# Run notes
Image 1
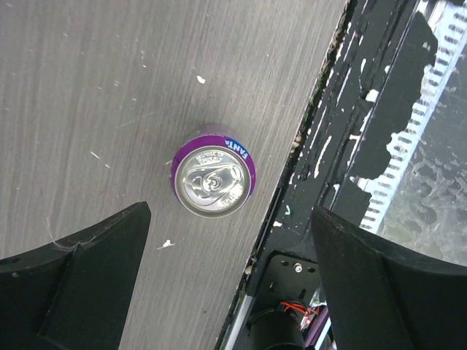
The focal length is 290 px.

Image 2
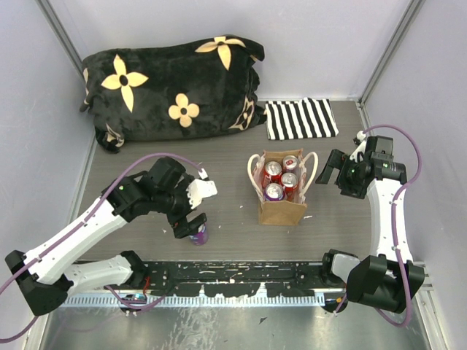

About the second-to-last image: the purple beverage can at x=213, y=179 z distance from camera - 20 cm
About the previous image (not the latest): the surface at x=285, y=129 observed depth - 31 cm
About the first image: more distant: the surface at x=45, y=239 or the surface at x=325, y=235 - the surface at x=45, y=239
